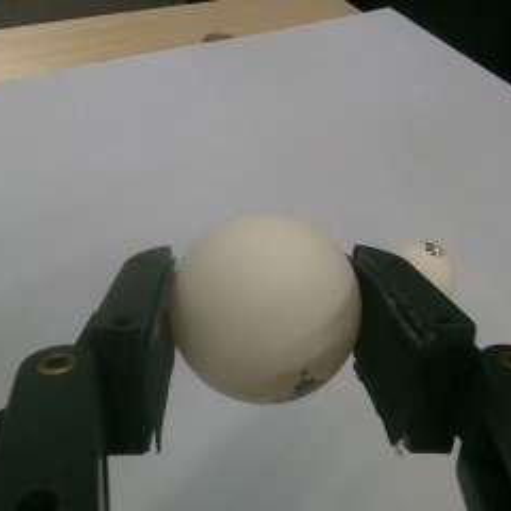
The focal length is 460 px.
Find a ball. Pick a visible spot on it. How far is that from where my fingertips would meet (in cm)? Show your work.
Where the fingertips would meet: at (259, 282), depth ≈ 11.2 cm
Ball: at (267, 307), depth ≈ 6.8 cm
Forward = object depth − fingertip depth = 6.8 − 11.2 = -4.4 cm
Right of the fingertips ≈ -0.3 cm
Down from the fingertips ≈ 0.1 cm
Distance = √(forward² + right² + down²) = √((-4.4)² + (-0.3)² + 0.1²) = 4.4 cm
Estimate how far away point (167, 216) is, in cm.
26.9
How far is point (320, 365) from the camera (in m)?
0.07
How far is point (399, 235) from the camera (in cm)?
30.4
